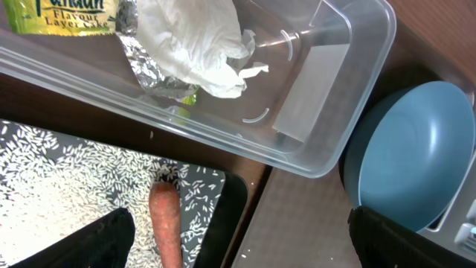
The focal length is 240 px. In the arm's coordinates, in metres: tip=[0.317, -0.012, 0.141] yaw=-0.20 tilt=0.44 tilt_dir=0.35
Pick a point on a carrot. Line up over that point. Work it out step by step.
Carrot: at (164, 198)
Where the gripper would land: (180, 135)
Gap right in the picture ≈ -0.020 m
Gap up in the picture ≈ -0.048 m
Picture right, in the arm's axes = (cos(yaw), sin(yaw)) = (cos(-0.20), sin(-0.20)) = (0.980, -0.199)
Picture up, in the arm's axes = (-sin(yaw), cos(yaw)) = (0.199, 0.980)
Move = gap right × picture right + gap up × picture up = -0.020 × (0.980, -0.199) + (-0.048) × (0.199, 0.980) = (-0.029, -0.043) m
Goal = tip + move = (0.317, -0.012) + (-0.029, -0.043) = (0.288, -0.055) m
Length of the move = √((-0.029)² + (-0.043)²) = 0.052 m
Already lined up (within 0.02 m)? 0.052 ≥ 0.02, so no
